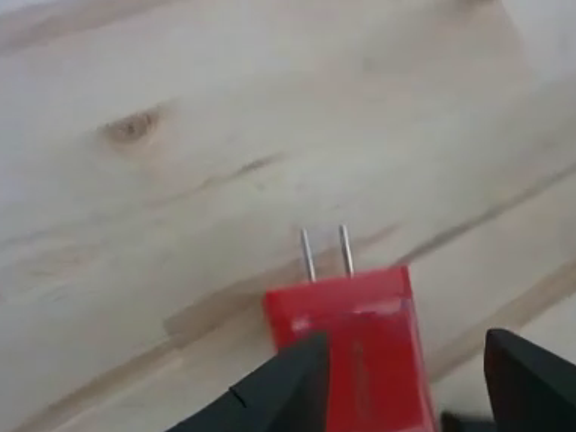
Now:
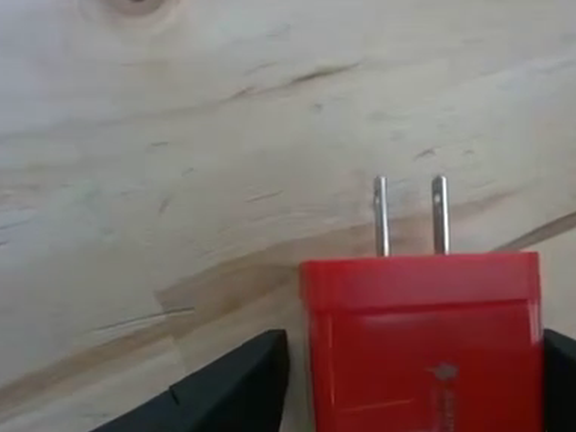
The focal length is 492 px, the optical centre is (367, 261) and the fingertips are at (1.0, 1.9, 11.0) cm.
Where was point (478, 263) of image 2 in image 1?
[372, 278]
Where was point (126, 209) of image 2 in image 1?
[137, 269]
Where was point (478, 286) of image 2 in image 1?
[368, 290]
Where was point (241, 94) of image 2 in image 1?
[207, 182]
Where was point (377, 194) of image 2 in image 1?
[302, 240]
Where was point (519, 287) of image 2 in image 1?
[398, 291]
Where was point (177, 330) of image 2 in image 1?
[179, 345]
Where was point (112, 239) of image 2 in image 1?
[131, 290]
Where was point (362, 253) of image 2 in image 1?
[300, 279]
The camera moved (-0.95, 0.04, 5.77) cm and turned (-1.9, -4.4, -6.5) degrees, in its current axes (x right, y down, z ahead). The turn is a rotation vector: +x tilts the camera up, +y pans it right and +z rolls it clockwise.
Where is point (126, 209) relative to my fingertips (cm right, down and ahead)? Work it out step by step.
Same point in image 1: (137, 269)
Lens distortion: small
With the camera's turn undone = (137, 269) rotated by (1.9, 4.4, 6.5) degrees = (183, 230)
Shift in x = 183 - 126 = 57 px
Pixels from centre = 183 - 367 = -184 px
Depth = (focal length * move right - pixels from centre * move ahead) / shift = (492 * (-0.95) - (-184) * 5.77) / 57 = (-467.4 - (-1061.68)) / 57 = 594.28 / 57 = 10.4 cm
Right of the camera = (x - centre x) * depth / focal length = (126 - 367) * 10.4 / 492 = -5.1 cm
Down from the camera = (y - centre y) * depth / focal length = (209 - 261) * 10.4 / 492 = -1.1 cm
Offset = (right, down, depth) - fingertips = (-5.1, -1.1, 10.4) - (1.0, 1.9, 11.0) = (-6.1, -3.0, -0.6) cm
Would closing now pinch that exact spot? no
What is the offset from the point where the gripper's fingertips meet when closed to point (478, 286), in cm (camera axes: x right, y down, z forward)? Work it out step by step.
Same point in image 1: (368, 290)
Lens distortion: small
With the camera's turn undone = (368, 290) rotated by (1.9, 4.4, 6.5) degrees = (403, 276)
Shift in x = 403 - 478 = -75 px
Pixels from centre = 403 - 367 = 36 px
Depth = (focal length * move right - pixels from centre * move ahead) / shift = (492 * (-0.95) - 36 * 5.77) / (-75) = (-467.4 - 207.72) / (-75) = -675.12 / (-75) = 9.0 cm
Right of the camera = (x - centre x) * depth / focal length = (478 - 367) * 9.0 / 492 = 2.0 cm
Down from the camera = (y - centre y) * depth / focal length = (286 - 261) * 9.0 / 492 = 0.5 cm
Offset = (right, down, depth) - fingertips = (2.0, 0.5, 9.0) - (1.0, 1.9, 11.0) = (1.0, -1.4, -2.0) cm
Would closing now pinch that exact spot? no
